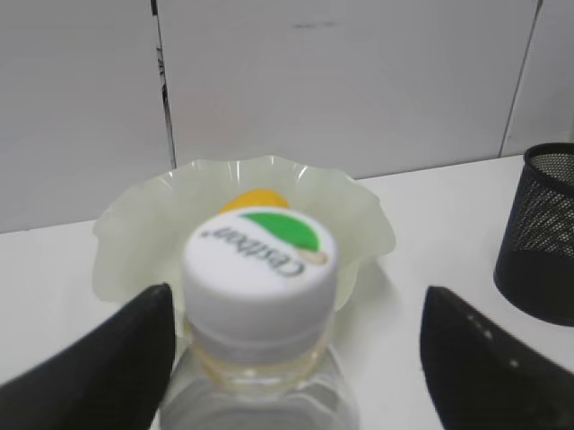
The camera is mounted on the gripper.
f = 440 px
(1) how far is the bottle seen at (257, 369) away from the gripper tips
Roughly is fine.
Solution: The separation between the fingertips and the bottle seen at (257, 369) measures 0.04 m.
